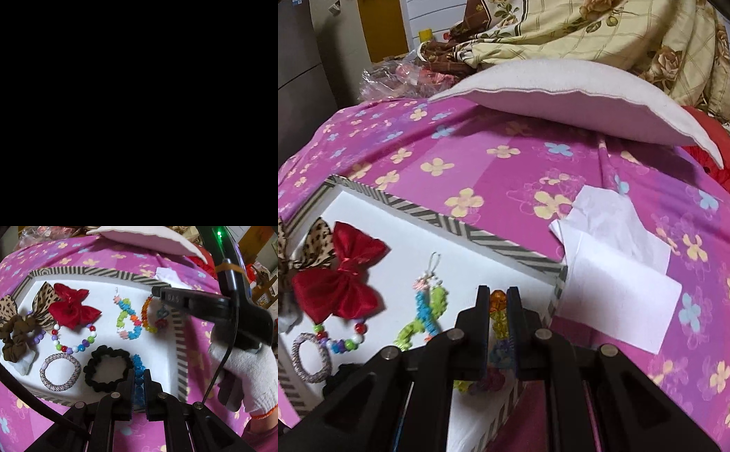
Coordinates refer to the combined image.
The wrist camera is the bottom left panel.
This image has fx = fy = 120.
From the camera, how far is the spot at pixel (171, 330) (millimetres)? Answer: 195 mm
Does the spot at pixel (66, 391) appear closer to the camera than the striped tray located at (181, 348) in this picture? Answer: Yep
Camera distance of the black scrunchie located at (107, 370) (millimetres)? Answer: 152 mm
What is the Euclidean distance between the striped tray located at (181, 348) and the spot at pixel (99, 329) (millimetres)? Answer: 128 mm
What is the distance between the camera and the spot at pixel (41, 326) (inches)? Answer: 5.2 in
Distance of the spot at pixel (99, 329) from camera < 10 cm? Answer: Nope
